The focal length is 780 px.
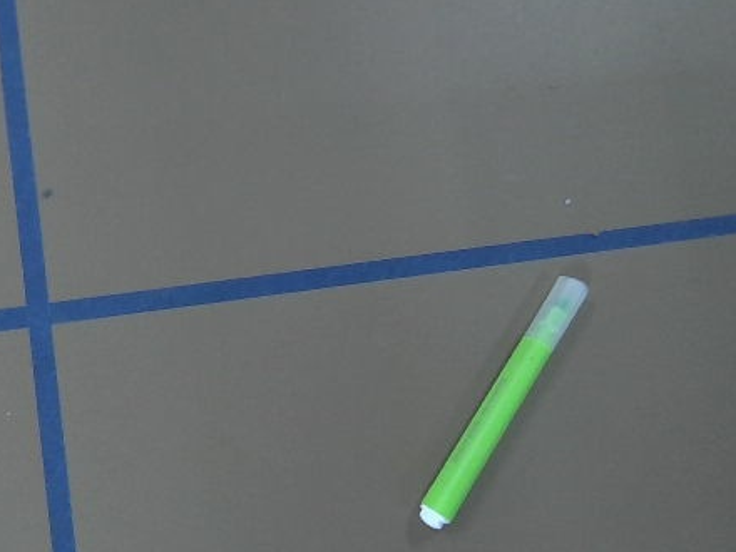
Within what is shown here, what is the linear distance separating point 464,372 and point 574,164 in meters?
0.119

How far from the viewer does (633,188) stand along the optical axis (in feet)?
1.321

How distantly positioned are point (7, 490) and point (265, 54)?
0.235 meters

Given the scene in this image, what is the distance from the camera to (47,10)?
0.361 meters

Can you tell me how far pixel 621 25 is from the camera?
413mm

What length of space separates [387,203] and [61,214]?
0.503 ft

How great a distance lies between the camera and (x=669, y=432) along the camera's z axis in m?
0.389

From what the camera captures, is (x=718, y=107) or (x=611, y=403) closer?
(x=611, y=403)

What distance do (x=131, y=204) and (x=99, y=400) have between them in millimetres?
91

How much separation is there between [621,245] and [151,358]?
0.236 meters

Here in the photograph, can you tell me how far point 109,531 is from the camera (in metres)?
0.337

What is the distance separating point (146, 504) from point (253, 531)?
5.0 cm

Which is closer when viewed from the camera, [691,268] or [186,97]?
[186,97]

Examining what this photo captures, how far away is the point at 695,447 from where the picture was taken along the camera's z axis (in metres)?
0.391

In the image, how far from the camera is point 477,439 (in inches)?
14.17

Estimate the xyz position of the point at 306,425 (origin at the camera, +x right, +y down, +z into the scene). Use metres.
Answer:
(-0.028, 0.070, 0.358)

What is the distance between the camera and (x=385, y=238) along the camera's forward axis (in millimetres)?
376

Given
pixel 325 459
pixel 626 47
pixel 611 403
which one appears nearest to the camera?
pixel 325 459

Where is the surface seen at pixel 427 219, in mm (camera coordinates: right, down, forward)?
(29, -27, 381)

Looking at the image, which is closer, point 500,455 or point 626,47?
point 500,455

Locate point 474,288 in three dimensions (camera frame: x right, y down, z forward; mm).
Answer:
(51, 6, 381)

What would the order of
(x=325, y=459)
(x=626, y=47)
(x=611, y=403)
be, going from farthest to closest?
(x=626, y=47) > (x=611, y=403) > (x=325, y=459)

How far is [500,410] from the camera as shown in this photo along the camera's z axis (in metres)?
0.363
